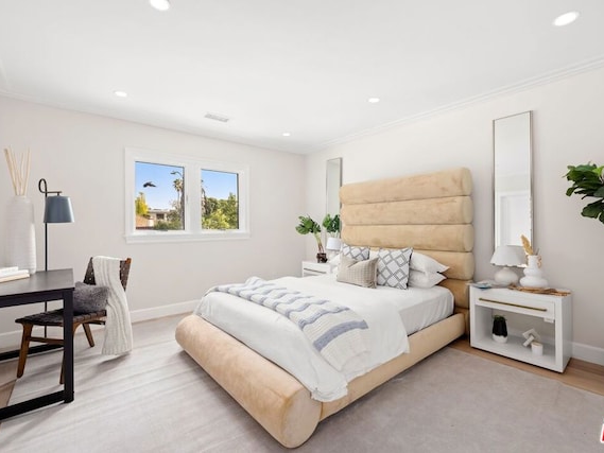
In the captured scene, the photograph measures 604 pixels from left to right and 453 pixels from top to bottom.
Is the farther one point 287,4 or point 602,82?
point 602,82

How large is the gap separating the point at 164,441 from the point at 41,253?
8.92ft

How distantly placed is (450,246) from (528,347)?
1141 millimetres

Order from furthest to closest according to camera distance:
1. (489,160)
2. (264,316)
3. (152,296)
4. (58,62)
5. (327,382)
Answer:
(152,296)
(489,160)
(58,62)
(264,316)
(327,382)

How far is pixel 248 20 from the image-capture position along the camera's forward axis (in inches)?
80.9

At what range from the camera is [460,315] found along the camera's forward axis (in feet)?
10.1

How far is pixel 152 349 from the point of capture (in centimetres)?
305

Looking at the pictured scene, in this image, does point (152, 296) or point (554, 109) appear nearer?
point (554, 109)

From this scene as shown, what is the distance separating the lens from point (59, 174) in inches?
136

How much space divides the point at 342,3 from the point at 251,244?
12.0 ft

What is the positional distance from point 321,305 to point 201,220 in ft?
9.45

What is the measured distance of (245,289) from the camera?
282 cm

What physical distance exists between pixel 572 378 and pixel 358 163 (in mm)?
3334

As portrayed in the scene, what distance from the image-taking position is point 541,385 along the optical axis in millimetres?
2218

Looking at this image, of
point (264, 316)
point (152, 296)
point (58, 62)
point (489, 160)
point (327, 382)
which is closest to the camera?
point (327, 382)

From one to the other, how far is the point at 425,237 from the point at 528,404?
1.81 metres

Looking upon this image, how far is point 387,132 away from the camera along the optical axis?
4.14m

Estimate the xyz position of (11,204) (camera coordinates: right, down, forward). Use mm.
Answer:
(-2513, -192, 2724)

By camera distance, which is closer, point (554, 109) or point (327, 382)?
point (327, 382)

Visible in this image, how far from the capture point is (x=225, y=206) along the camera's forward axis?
15.8ft

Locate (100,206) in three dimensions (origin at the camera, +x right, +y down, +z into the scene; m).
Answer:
(-2.38, -0.24, 3.69)

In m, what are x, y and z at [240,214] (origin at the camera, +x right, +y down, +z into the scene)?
(-0.99, -0.19, 4.97)

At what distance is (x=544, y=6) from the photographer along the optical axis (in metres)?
1.87
